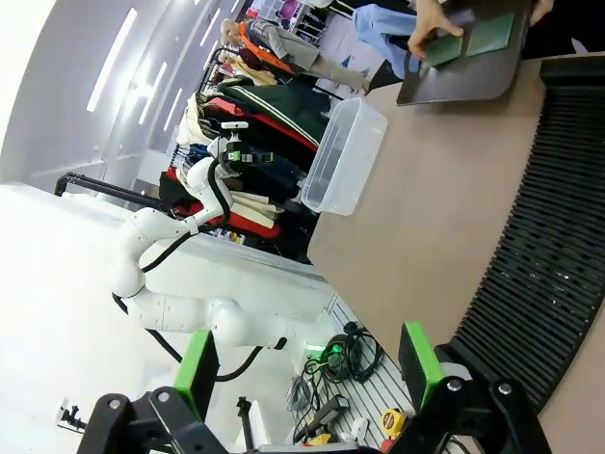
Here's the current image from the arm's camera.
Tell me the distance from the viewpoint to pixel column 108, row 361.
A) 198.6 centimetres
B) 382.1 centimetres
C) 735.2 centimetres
A
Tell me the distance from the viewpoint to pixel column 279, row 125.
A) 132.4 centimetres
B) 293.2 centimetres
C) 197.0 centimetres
C
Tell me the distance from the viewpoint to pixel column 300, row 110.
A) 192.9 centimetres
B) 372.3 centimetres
A
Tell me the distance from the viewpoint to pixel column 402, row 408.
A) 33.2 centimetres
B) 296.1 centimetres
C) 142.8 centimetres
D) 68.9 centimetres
D
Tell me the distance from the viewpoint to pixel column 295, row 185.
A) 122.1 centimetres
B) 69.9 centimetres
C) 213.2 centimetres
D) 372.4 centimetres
C
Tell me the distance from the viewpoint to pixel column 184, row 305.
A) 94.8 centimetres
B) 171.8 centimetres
A
